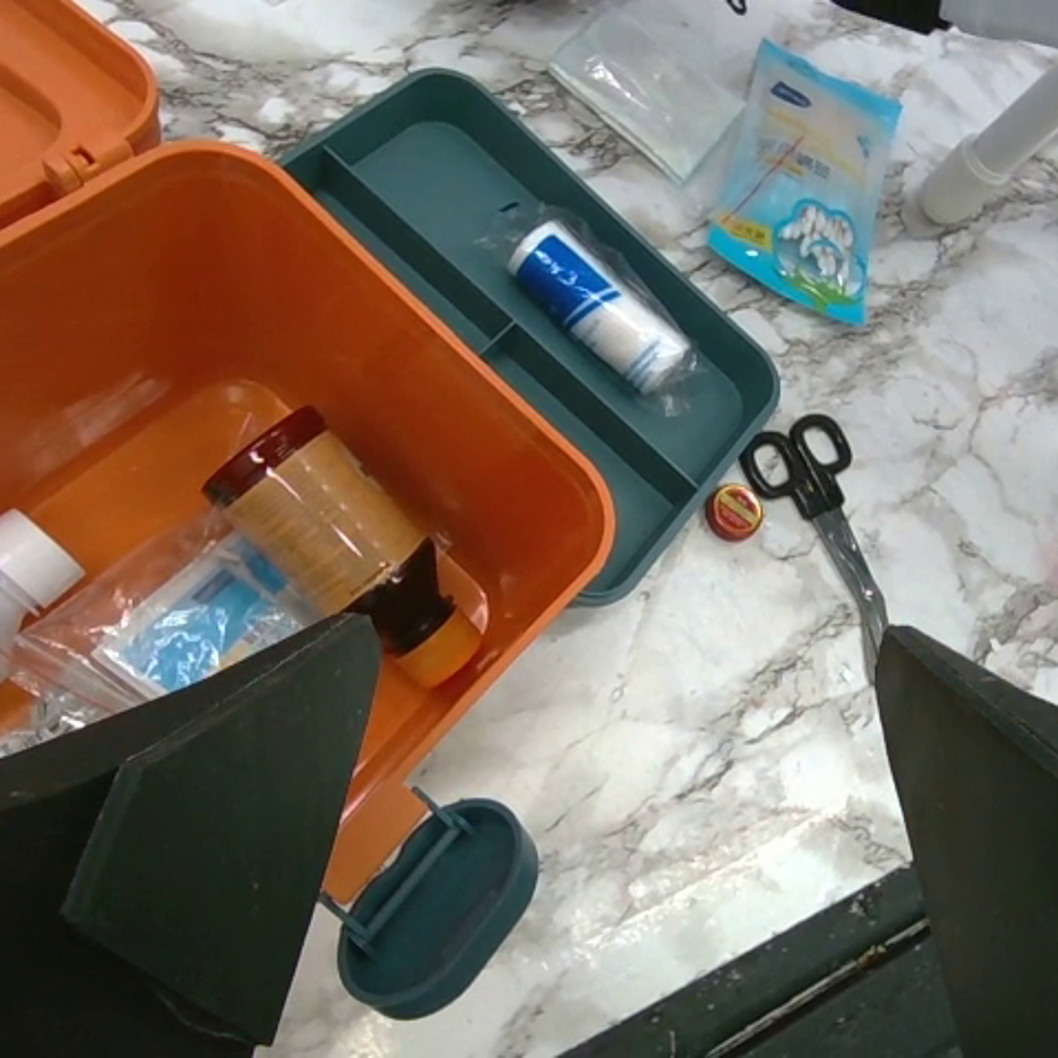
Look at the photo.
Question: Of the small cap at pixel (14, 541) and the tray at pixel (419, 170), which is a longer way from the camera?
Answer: tray

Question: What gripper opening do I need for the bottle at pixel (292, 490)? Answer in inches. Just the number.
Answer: 1.6

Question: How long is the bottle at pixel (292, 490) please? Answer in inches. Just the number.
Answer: 3.9

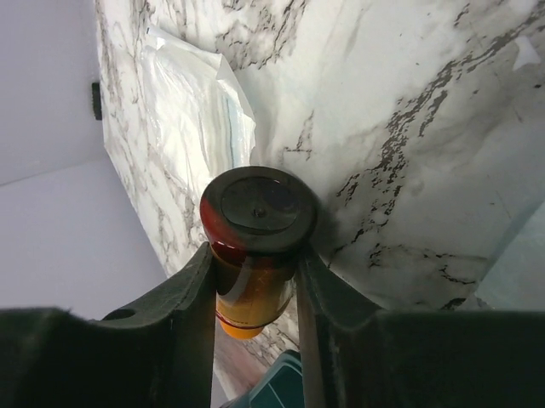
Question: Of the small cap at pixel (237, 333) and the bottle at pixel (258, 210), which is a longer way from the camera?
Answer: small cap

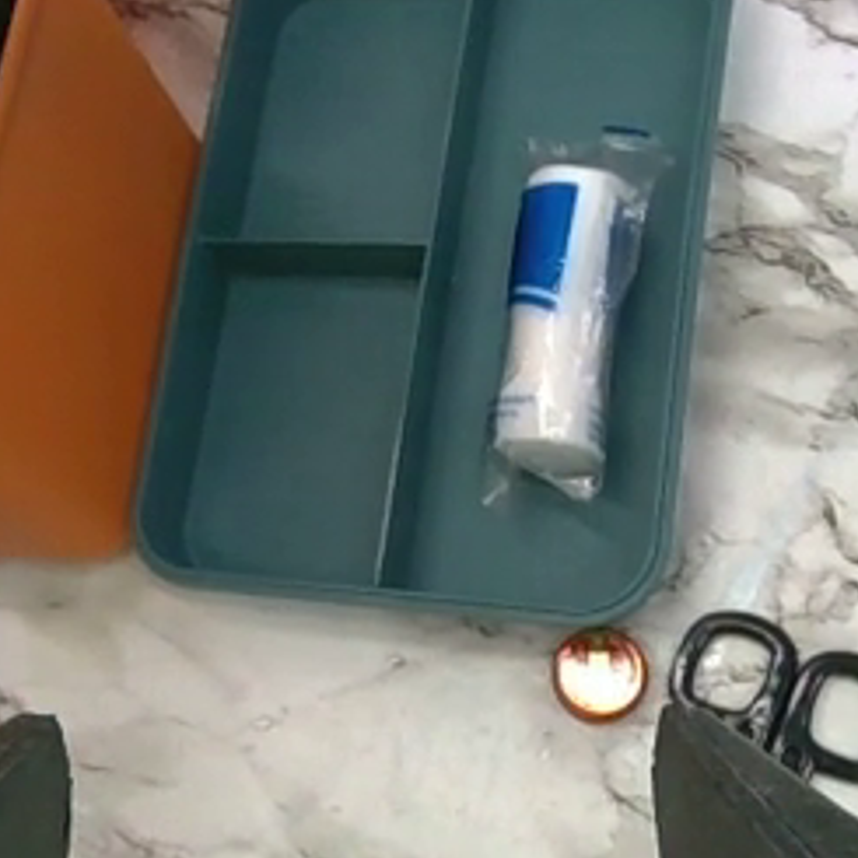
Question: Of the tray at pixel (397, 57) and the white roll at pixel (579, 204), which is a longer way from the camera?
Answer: tray

